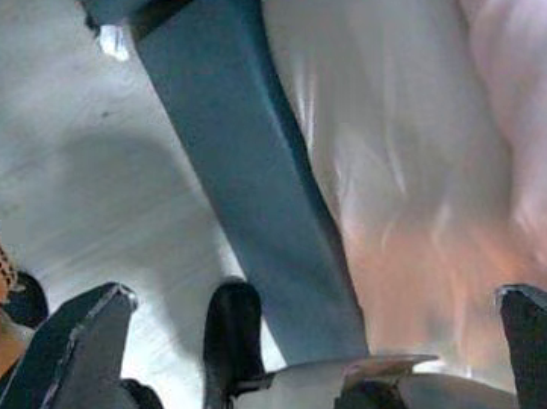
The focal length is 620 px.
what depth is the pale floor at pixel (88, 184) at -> The camera is 64.0 cm from the pale floor at pixel (88, 184).
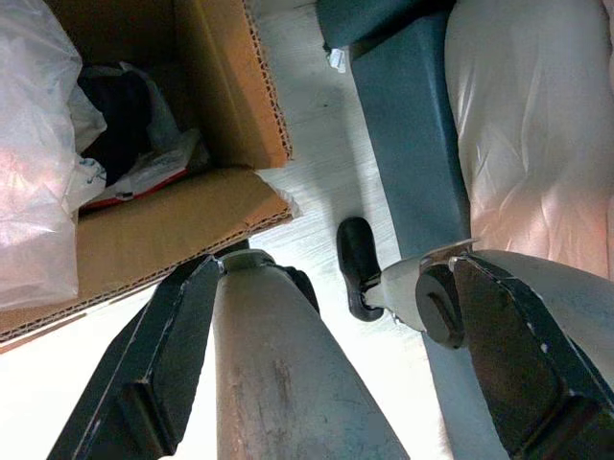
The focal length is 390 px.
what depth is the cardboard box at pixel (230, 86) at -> The camera is 29.8 cm from the cardboard box at pixel (230, 86).
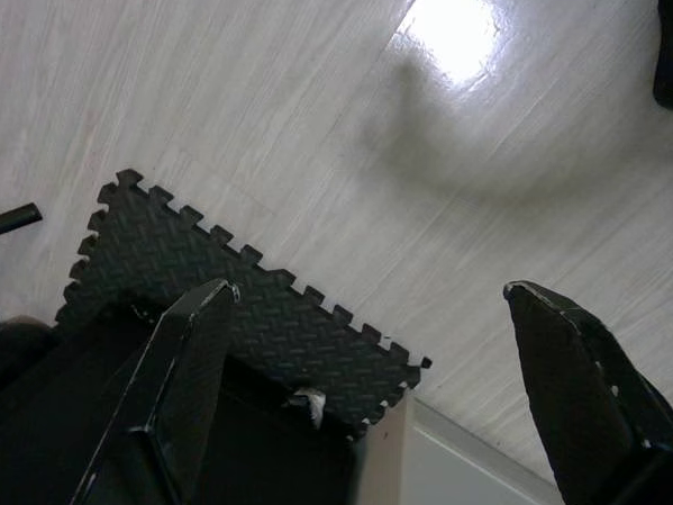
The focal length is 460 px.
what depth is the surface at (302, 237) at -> The camera is 61.1 cm from the surface at (302, 237).
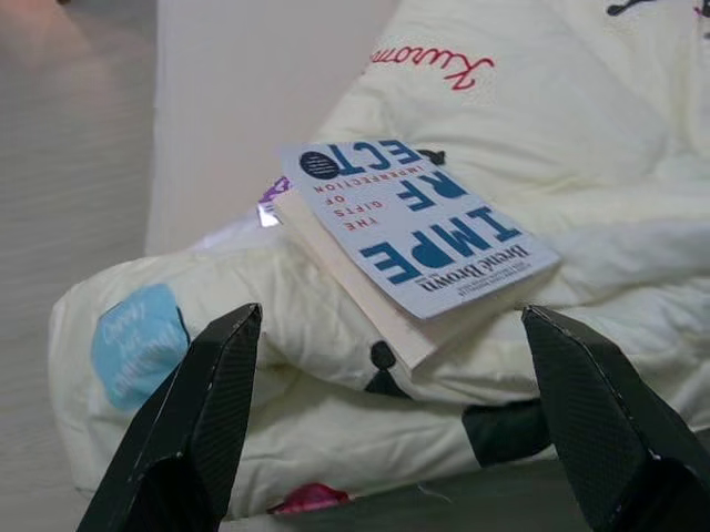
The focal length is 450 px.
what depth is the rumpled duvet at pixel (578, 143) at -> The camera is 38.2 cm from the rumpled duvet at pixel (578, 143).
